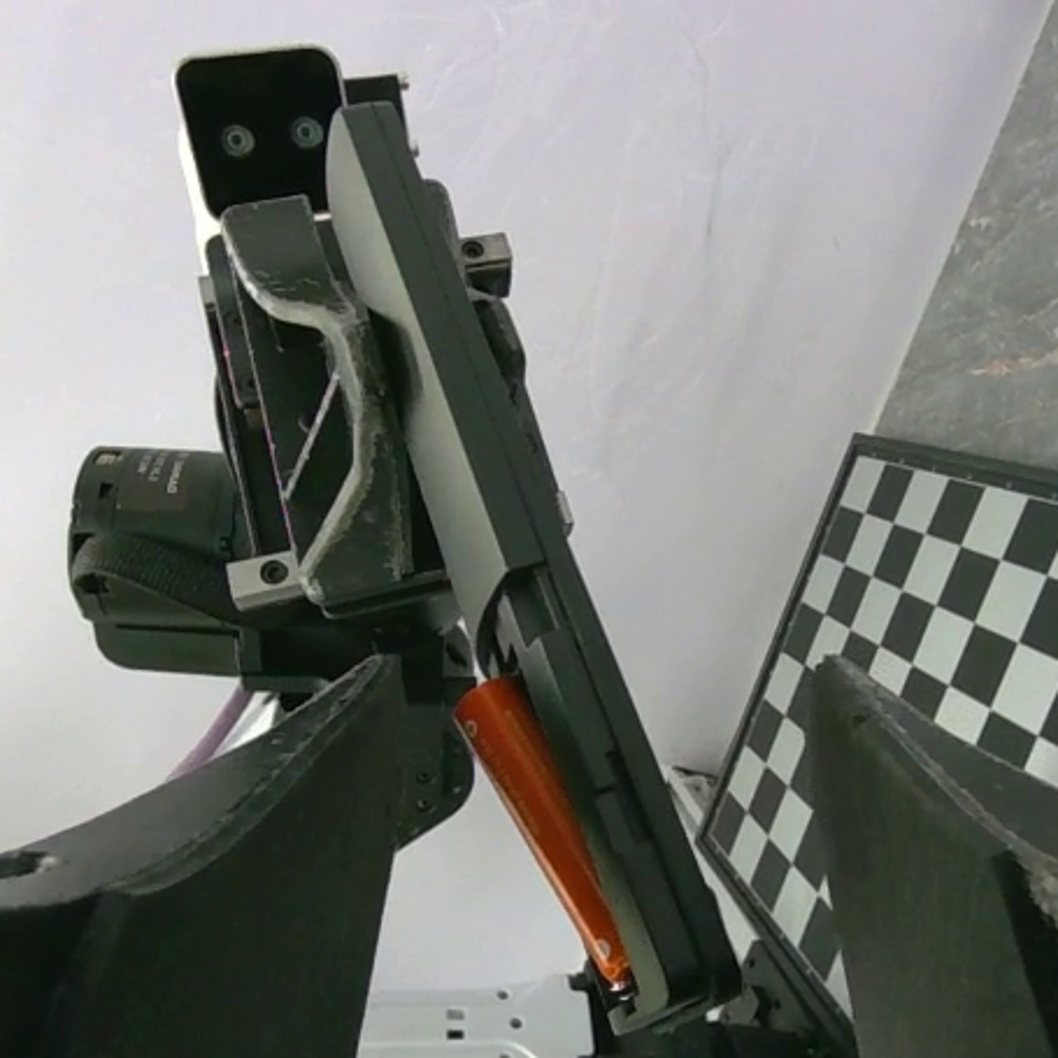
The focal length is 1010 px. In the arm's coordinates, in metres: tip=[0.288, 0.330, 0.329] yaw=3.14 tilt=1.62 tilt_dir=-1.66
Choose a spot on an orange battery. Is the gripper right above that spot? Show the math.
Orange battery: pixel (494, 710)
Spot straight below the gripper: right of the image
Gap right in the image ≈ -0.001 m
Gap up in the image ≈ -0.012 m
Image right, in the arm's axes = (cos(yaw), sin(yaw)) = (cos(3.14), sin(3.14)) = (-1.000, 0.002)
Image up, in the arm's axes = (-sin(yaw), cos(yaw)) = (-0.002, -1.000)
Move = gap right × image right + gap up × image up = -0.001 × (-1.000, 0.002) + (-0.012) × (-0.002, -1.000) = (0.001, 0.012) m
New position = tip + move = (0.288, 0.330) + (0.001, 0.012) = (0.289, 0.342) m
Distance to move = √(0.001² + 0.012²) = 0.012 m
Lined up (within 0.02 m)? 0.012 < 0.02, so yes
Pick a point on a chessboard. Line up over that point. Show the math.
Chessboard: pixel (1008, 587)
Spot straight below the gripper: right of the image
Gap right in the image ≈ -0.132 m
Gap up in the image ≈ 0.255 m
Image right, in the arm's axes = (cos(yaw), sin(yaw)) = (cos(3.14), sin(3.14)) = (-1.000, 0.002)
Image up, in the arm's axes = (-sin(yaw), cos(yaw)) = (-0.002, -1.000)
Move = gap right × image right + gap up × image up = -0.132 × (-1.000, 0.002) + 0.255 × (-0.002, -1.000) = (0.131, -0.255) m
New position = tip + move = (0.288, 0.330) + (0.131, -0.255) = (0.419, 0.075) m
Distance to move = √(0.131² + (-0.255)²) = 0.287 m
Lined up to begin with (within 0.02 m)? 0.287 ≥ 0.02, so no
